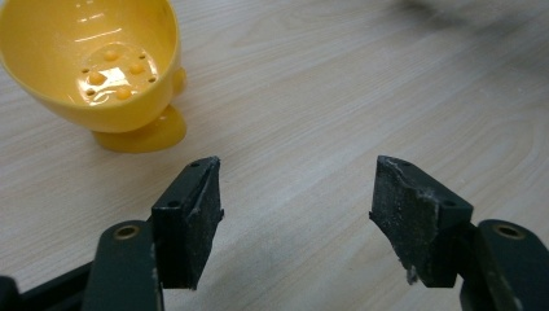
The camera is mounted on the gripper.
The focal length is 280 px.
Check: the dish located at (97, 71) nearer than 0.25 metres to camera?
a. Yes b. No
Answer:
a
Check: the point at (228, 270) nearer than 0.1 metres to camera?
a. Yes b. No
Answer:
b
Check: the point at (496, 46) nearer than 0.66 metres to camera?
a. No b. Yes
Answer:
b
